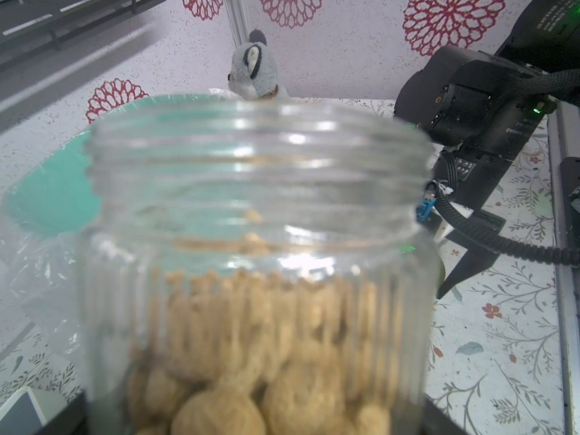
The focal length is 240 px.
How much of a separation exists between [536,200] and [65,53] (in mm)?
831

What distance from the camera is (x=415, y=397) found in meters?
0.066

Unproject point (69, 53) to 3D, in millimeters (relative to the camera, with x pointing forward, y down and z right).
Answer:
(387, -282, -403)

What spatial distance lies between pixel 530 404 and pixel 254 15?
3.072 ft

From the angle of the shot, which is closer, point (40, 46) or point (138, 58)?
point (40, 46)

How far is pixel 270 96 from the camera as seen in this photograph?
1.806ft

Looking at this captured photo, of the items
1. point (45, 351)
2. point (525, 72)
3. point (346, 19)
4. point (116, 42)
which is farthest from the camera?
point (346, 19)

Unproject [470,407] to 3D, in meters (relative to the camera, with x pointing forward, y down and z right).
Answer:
(0.287, 0.187, 0.186)

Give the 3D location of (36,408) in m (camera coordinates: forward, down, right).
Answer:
(0.271, 0.233, -0.327)

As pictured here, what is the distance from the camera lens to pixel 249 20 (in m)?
0.738

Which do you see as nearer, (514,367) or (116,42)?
(514,367)

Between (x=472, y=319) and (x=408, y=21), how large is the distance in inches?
23.78

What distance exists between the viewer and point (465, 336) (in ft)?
1.078

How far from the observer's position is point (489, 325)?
0.336m

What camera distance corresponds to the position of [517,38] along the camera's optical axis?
20.1cm

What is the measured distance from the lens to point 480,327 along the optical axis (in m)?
0.334

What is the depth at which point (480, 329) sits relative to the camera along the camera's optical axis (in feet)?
1.092

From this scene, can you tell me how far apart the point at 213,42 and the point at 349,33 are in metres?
0.381

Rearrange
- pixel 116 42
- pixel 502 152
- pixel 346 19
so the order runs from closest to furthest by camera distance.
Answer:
pixel 502 152, pixel 116 42, pixel 346 19

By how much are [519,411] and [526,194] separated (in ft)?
1.031

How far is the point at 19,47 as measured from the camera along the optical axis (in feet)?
0.928

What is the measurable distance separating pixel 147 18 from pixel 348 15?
1.593 ft

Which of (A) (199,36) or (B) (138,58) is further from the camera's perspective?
(A) (199,36)
